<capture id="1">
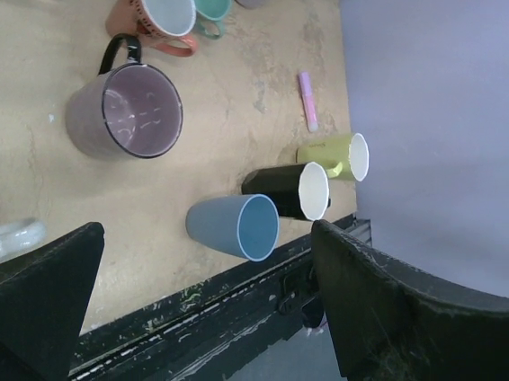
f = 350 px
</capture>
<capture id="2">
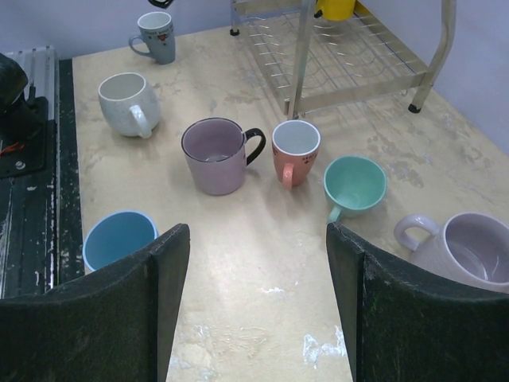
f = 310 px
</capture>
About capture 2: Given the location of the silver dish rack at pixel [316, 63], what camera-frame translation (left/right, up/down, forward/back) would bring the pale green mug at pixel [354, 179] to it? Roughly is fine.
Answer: left by 0.01 m, up by 0.27 m, forward by 0.23 m
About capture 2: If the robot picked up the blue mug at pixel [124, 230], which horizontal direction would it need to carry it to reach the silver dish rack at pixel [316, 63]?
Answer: right
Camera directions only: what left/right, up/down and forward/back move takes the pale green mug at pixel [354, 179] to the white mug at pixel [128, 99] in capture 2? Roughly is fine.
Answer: left by 0.35 m, up by 0.13 m, forward by 0.03 m
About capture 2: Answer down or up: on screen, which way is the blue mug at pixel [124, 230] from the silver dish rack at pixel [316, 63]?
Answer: down
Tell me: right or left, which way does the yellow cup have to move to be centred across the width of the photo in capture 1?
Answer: left
